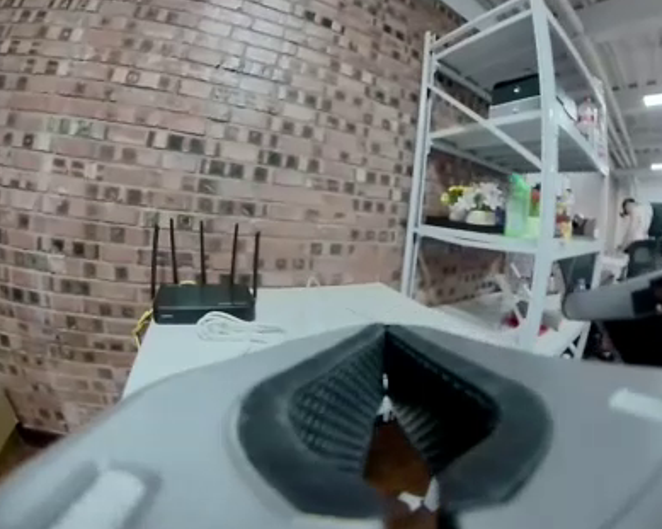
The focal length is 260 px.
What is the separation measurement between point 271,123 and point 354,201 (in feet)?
1.380

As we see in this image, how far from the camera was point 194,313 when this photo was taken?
59.0 centimetres

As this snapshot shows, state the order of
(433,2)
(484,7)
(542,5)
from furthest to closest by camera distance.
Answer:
(484,7) > (433,2) > (542,5)

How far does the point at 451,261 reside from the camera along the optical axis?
1.255 m

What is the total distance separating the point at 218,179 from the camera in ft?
2.490

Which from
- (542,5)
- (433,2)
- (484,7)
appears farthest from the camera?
(484,7)

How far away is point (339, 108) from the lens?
834mm

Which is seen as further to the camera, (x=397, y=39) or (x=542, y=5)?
(x=397, y=39)

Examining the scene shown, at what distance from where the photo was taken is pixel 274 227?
86.9 centimetres

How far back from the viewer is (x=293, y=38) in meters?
0.691

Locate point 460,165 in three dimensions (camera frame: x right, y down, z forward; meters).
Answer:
(0.664, -0.490, 1.136)

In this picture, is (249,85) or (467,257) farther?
(467,257)

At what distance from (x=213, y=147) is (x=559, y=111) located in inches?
42.04

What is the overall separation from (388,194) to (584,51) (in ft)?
6.650

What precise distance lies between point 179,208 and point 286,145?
1.315 ft

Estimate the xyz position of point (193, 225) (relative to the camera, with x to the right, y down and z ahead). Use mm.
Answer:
(-433, -106, 768)

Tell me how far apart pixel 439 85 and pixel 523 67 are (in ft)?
1.370

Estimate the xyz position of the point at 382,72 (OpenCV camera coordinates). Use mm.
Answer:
(195, -791, 849)

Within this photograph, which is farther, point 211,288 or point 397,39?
point 397,39

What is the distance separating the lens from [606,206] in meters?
0.873

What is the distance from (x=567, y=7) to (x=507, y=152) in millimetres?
1167

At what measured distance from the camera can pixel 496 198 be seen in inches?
30.58

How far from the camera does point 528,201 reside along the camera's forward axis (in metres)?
0.666
